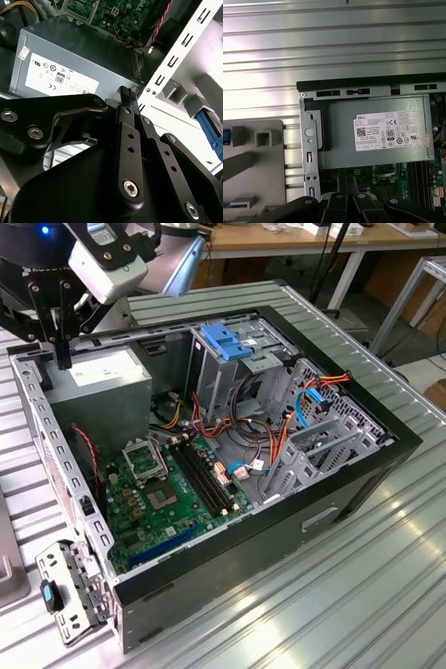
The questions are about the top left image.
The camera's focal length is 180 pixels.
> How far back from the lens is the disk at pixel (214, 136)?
29.6cm
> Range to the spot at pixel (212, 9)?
14.9cm
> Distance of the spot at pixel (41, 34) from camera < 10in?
yes
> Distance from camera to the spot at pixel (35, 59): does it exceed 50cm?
no
